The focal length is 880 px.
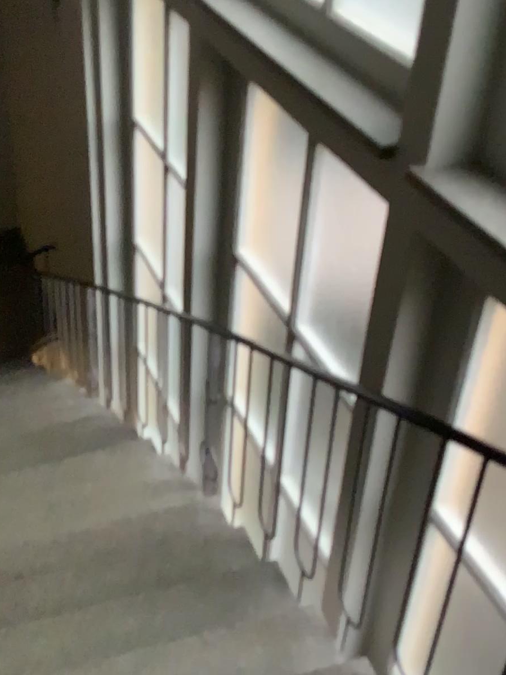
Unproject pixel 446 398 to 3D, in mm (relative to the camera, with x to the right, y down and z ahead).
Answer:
(584, 183, 2710)

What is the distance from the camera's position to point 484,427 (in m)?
2.60

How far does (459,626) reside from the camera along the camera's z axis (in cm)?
268

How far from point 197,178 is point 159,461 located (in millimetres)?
1436

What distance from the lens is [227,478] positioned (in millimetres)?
3689

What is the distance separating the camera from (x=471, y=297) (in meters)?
2.45

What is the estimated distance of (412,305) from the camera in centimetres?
255

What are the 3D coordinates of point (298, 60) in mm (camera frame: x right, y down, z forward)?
(152, -913, 2878)

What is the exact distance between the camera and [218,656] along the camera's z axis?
8.69ft

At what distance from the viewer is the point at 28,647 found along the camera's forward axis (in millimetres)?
2779

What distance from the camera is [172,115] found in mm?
4571

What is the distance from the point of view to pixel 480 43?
2127mm

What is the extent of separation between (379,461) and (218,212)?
1755 mm

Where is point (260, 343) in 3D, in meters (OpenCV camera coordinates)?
(0.03, 0.03, 3.85)

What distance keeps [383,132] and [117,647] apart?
5.65 feet

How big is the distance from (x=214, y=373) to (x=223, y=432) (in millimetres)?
304
